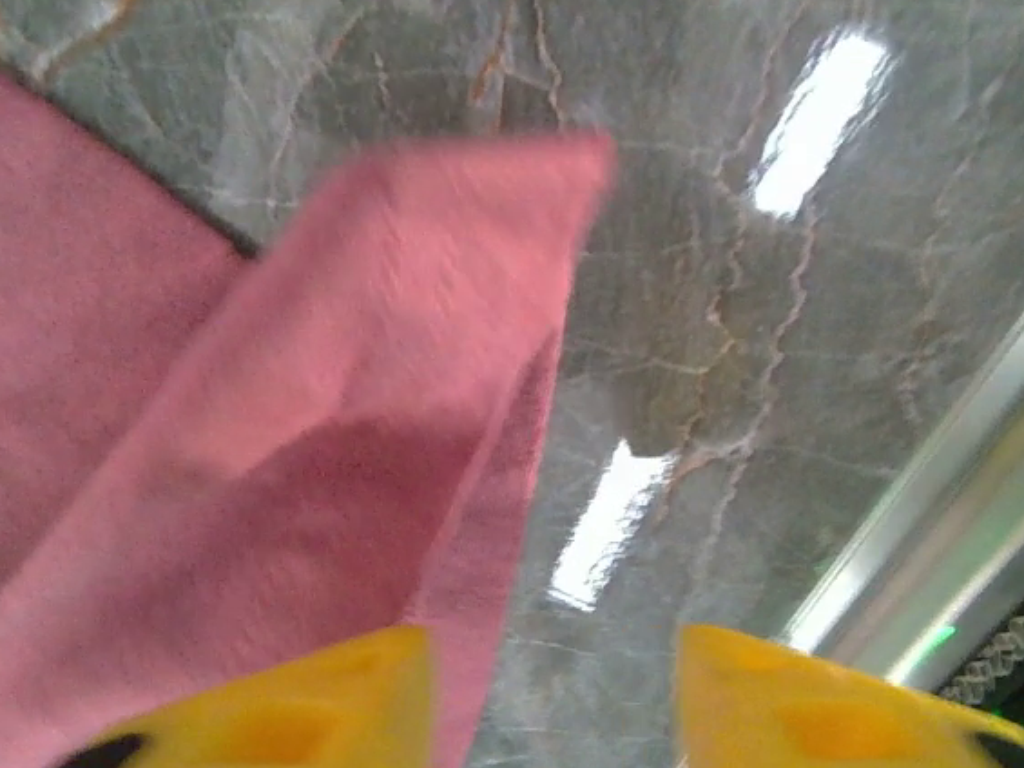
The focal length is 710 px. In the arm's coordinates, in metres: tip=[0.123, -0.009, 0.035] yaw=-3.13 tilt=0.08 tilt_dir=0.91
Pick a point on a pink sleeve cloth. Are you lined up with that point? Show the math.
Pink sleeve cloth: pixel (238, 468)
Where the gripper would land: (563, 526)
Offset right in the picture ≈ -0.047 m
Offset up in the picture ≈ 0.017 m
Picture right, in the arm's axes = (cos(yaw), sin(yaw)) = (cos(-3.13), sin(-3.13)) = (-1.000, -0.012)
Picture up, in the arm's axes = (-sin(yaw), cos(yaw)) = (0.012, -1.000)
Move = offset right × picture right + offset up × picture up = -0.047 × (-1.000, -0.012) + 0.017 × (0.012, -1.000) = (0.047, -0.016) m
New position = tip + move = (0.123, -0.009) + (0.047, -0.016) = (0.170, -0.025) m
Distance to move = √(0.047² + (-0.016)²) = 0.050 m
Lined up (within 0.02 m)? 0.050 ≥ 0.02, so no
